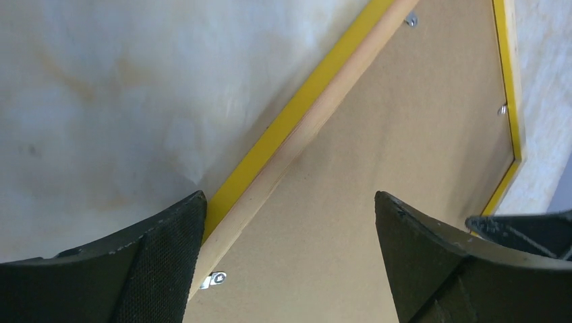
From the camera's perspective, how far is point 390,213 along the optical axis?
0.410 feet

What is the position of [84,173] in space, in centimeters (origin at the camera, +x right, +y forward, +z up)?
(-8.5, 11.8, -0.5)

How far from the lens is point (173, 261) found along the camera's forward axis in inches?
4.16

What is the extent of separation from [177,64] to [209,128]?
33 millimetres

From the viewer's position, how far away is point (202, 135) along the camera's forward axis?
142 millimetres

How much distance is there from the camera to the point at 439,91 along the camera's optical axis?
0.824 feet

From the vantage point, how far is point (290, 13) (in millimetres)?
150

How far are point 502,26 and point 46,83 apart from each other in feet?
1.170

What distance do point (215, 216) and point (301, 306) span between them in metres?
0.121

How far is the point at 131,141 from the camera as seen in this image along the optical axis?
125 mm

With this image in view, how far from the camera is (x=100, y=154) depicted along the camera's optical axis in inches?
4.71

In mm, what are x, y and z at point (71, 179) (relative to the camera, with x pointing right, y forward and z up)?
(-89, 116, -7)

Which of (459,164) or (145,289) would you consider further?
(459,164)

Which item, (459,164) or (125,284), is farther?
(459,164)

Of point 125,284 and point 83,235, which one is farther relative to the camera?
point 83,235

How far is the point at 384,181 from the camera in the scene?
0.241m

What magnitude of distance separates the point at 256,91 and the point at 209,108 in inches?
1.05

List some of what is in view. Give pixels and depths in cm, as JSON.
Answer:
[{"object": "small metal clip", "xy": [217, 278], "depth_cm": 16.6}, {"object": "yellow rail", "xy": [303, 128], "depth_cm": 16.8}]
